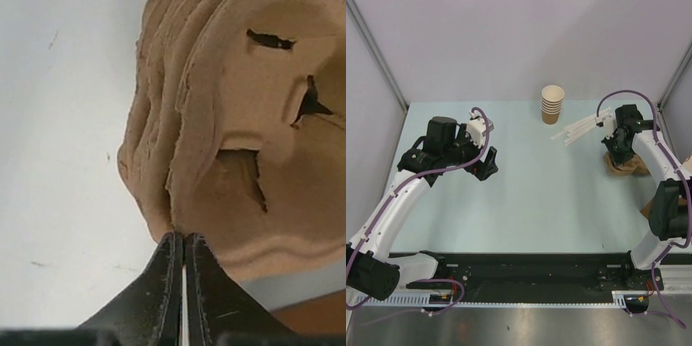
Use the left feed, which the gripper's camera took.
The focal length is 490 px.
In this photo, does the spot at (217, 120) lie less than 12 inches from the point the shot was taken from?
Answer:
yes
Q: distance between the spot at (203, 253) and the spot at (280, 101)? Roughly is fine.
Answer:
5 inches
How far back from the top brown pulp cup tray near (321, 120) is the spot at (101, 200) along the optical axis? Roughly is fine.
Answer:
2 inches
Let me know whether the spot at (203, 253) is farther from the camera than 2.3 inches.
Answer:
yes
